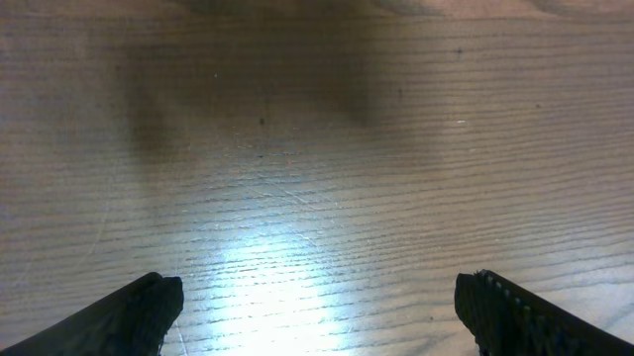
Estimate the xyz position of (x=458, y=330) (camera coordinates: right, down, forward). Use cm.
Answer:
(8.5, 9.3, 19.5)

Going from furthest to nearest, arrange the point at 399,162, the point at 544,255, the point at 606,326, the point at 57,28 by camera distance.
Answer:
the point at 606,326 > the point at 544,255 > the point at 399,162 > the point at 57,28

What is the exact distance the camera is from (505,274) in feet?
0.64

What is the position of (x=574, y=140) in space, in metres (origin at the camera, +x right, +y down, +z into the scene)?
(0.152, -0.022, 0.190)

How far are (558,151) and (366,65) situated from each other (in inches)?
5.12

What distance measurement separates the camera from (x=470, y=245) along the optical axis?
0.19 m

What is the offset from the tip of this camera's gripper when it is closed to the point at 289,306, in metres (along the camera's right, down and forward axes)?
(-0.014, 0.032, 0.071)

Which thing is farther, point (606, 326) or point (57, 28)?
point (606, 326)

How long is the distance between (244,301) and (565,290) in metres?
0.21

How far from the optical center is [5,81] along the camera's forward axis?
12.1cm

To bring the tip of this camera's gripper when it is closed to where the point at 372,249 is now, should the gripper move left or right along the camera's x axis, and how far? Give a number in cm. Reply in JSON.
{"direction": "right", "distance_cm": 2.9}

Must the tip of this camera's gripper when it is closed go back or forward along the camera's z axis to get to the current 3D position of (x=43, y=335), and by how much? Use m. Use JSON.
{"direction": "back", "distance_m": 0.035}

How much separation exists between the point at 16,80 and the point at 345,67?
0.433 ft

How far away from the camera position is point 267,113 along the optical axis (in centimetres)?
14.6

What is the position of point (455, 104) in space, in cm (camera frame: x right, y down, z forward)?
(7.1, -3.9, 16.7)

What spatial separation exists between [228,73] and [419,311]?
164 millimetres

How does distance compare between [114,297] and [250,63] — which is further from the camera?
[250,63]

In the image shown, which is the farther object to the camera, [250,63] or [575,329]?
[250,63]

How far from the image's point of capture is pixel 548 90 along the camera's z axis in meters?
0.18

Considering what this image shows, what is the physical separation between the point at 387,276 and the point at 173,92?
140 millimetres

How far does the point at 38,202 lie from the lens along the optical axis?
5.16 inches

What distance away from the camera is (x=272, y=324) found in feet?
0.54

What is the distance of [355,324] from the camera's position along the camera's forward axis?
0.582 ft

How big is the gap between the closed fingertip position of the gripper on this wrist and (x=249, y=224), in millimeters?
68

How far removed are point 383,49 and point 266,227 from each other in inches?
4.02

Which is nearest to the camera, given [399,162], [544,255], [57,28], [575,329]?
[575,329]

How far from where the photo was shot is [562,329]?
0.06 m
